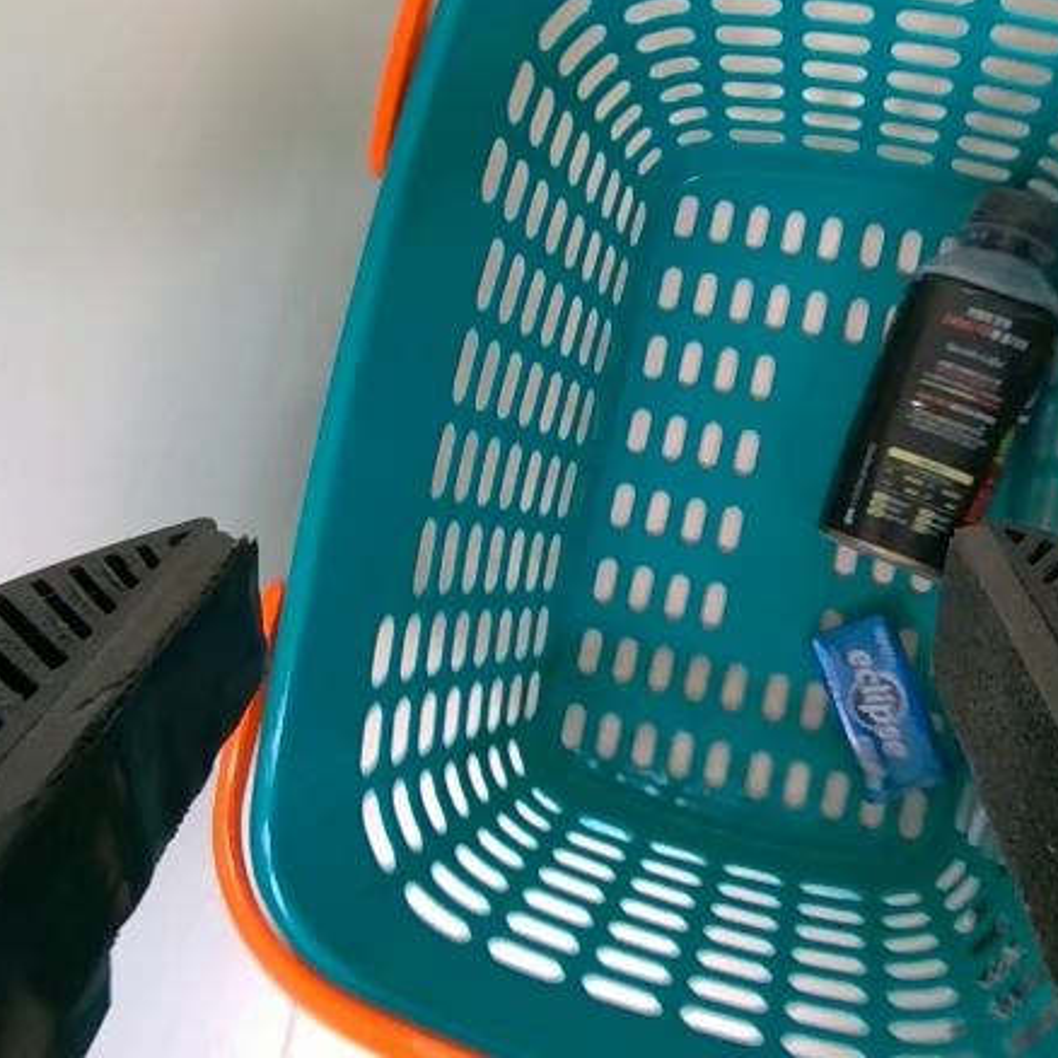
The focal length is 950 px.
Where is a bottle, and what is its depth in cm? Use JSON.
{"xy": [950, 392], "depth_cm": 37.6}
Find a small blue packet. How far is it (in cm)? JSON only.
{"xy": [880, 704], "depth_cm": 41.3}
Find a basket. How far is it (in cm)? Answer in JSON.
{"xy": [339, 554], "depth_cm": 27.8}
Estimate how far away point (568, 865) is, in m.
0.380
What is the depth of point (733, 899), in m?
0.382
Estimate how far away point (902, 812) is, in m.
0.428
